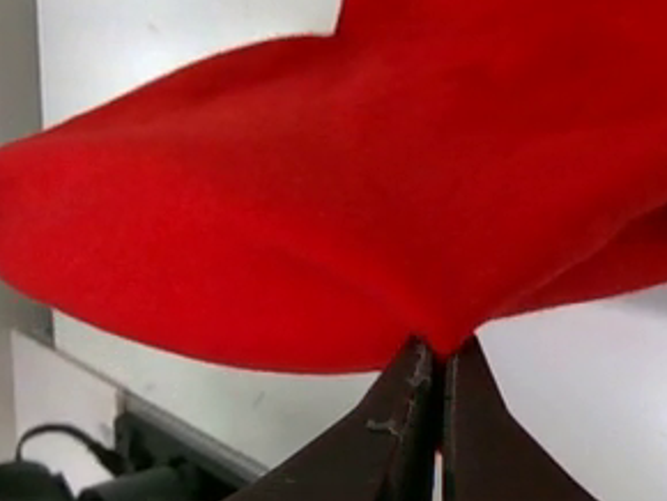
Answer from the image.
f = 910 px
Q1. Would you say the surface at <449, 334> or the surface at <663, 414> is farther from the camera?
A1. surface at <663, 414>

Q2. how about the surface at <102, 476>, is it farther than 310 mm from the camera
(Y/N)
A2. Y

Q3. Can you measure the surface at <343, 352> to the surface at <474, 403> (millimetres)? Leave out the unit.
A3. 68

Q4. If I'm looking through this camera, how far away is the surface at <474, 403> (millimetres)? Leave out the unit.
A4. 110

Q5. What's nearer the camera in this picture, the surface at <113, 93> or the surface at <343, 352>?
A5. surface at <343, 352>

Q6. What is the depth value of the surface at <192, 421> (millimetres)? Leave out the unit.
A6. 582

